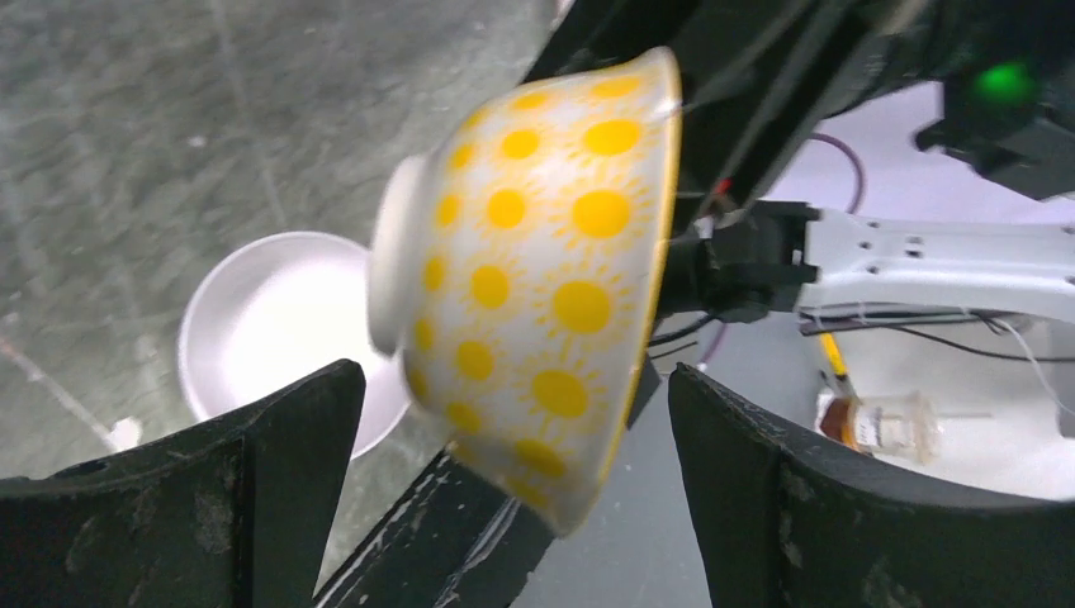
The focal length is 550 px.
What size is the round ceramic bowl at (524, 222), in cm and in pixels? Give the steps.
Actual span: about 8.3 cm
Edges: (478, 472), (550, 80)
Apparent span = sqrt((550 - 478)^2 + (472 - 80)^2) = 399 px
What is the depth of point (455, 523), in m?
0.35
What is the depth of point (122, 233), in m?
0.25
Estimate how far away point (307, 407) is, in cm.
11.1
